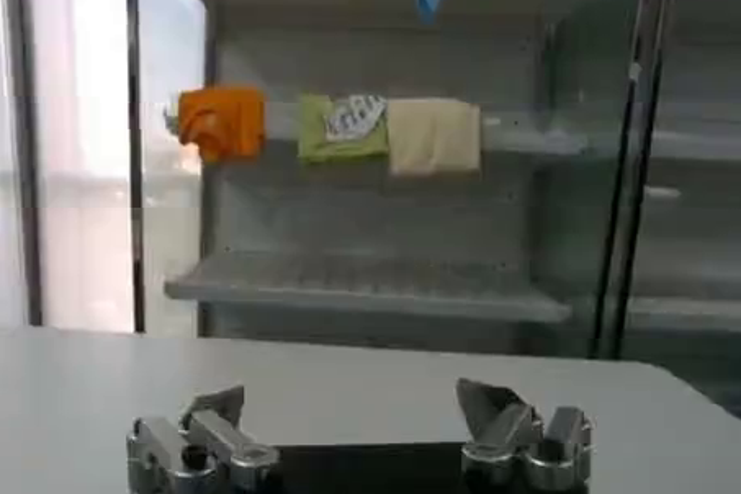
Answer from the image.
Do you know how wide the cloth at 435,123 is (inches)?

7.4 inches

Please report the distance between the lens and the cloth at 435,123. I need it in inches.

44.4 inches

